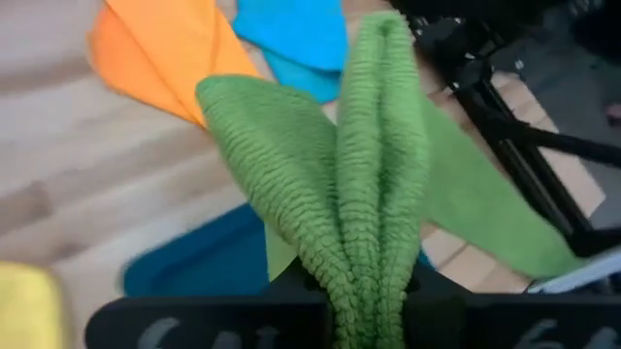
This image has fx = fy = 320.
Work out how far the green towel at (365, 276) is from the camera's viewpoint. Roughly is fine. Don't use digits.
sixty-five millimetres
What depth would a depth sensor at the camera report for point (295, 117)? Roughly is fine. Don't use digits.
ninety millimetres
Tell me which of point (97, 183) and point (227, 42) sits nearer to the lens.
point (97, 183)
